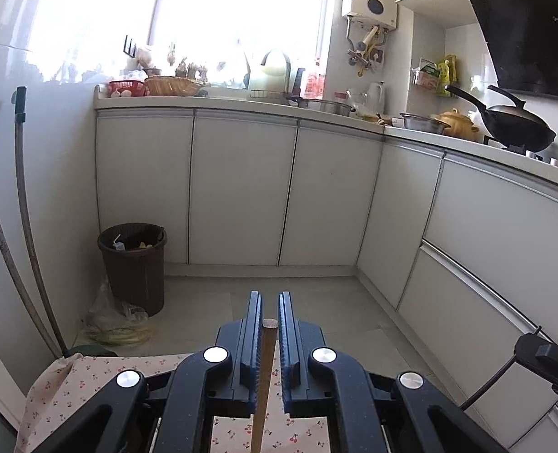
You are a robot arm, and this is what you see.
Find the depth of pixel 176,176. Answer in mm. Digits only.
1022
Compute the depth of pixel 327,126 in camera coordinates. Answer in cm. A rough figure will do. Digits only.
108
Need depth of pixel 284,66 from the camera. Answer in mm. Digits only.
1309
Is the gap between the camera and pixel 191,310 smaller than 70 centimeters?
no
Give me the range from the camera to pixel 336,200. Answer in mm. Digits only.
1213
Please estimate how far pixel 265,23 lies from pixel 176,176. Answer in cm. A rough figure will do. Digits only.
117
